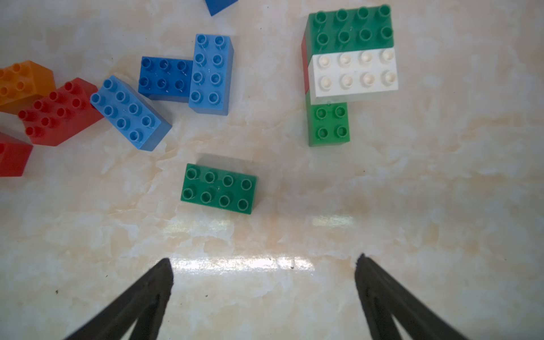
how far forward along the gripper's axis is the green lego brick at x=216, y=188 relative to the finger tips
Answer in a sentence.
The axial distance from the jaws to the green lego brick at x=216, y=188 is 8.1 cm.

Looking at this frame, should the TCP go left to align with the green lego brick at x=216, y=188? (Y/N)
Y

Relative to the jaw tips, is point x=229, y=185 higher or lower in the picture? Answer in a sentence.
Point x=229, y=185 is higher in the picture.

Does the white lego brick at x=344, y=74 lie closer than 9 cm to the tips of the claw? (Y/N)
N

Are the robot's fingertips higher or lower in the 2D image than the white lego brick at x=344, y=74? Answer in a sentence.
The robot's fingertips are lower in the 2D image.

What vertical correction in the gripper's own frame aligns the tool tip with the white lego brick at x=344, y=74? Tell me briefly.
The gripper should go 8.0 cm up.

